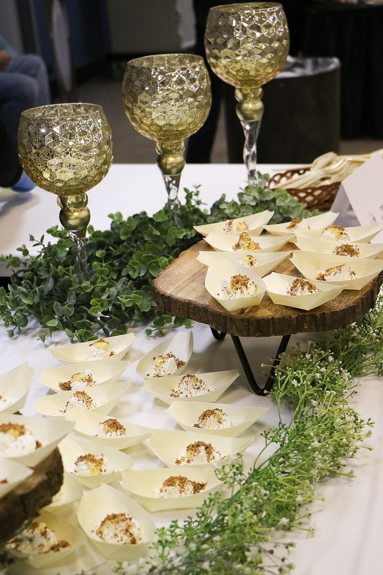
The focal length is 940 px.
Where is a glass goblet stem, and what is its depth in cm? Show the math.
Location: (250, 126)
Endpoints: (249, 86), (252, 185)
Size in the image = sqrt((252 - 249)^2 + (185 - 86)^2) = 99 px
Real size: about 16.7 cm
Distance = focal length * real size / size in the image = 940 * 16.7 / 99 = 158.6 cm
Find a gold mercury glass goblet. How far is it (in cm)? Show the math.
Location: (67, 162)
Endpoints: (59, 105), (83, 279)
Size in the image = sqrt((83 - 59)^2 + (279 - 105)^2) = 176 px
Real size: about 22.6 cm
Distance = focal length * real size / size in the image = 940 * 22.6 / 176 = 120.7 cm
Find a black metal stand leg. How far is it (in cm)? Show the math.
Location: (249, 368)
Endpoints: (237, 335), (260, 394)
Size in the image = sqrt((260 - 237)^2 + (394 - 335)^2) = 63 px
Real size: about 7.7 cm
Distance = focal length * real size / size in the image = 940 * 7.7 / 63 = 114.9 cm
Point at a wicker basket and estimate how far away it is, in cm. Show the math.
Location: (306, 193)
Endpoints: (271, 177), (334, 199)
Size in the image = sqrt((334 - 271)^2 + (199 - 177)^2) = 67 px
Real size: about 11.4 cm
Distance = focal length * real size / size in the image = 940 * 11.4 / 67 = 159.9 cm
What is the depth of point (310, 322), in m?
1.08
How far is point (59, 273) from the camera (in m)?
1.31
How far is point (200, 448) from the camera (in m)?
1.02
